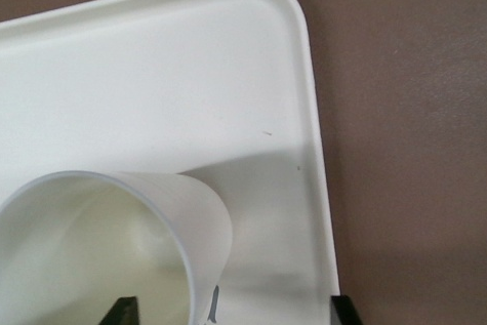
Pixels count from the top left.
The camera's distance to the tray at (186, 70) comes out to 20 centimeters.
From the fingertips, the distance to the cup at (82, 255) comes to 7 centimeters.
In my own camera frame, to point at the tray at (186, 70) I have to go up.
